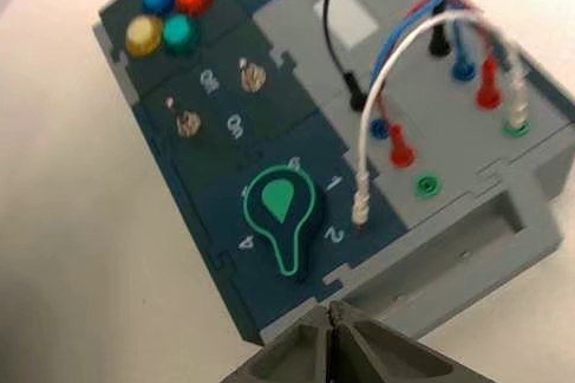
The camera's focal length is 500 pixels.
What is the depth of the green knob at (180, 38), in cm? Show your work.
Real span: about 2.9 cm
Opposite edges: (180, 14), (180, 53)
Span in the image = 53 - 14 = 39 px
Distance = focal length * real span / span in the image = 500 * 2.9 / 39 = 37.2 cm
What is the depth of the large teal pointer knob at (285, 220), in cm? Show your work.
Real span: about 4.2 cm
Opposite edges: (243, 208), (317, 230)
Span in the image = sqrt((317 - 243)^2 + (230 - 208)^2) = 77 px
Distance = focal length * real span / span in the image = 500 * 4.2 / 77 = 27.3 cm
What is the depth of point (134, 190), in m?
0.450
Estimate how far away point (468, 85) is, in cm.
28.1
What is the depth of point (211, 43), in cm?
35.6
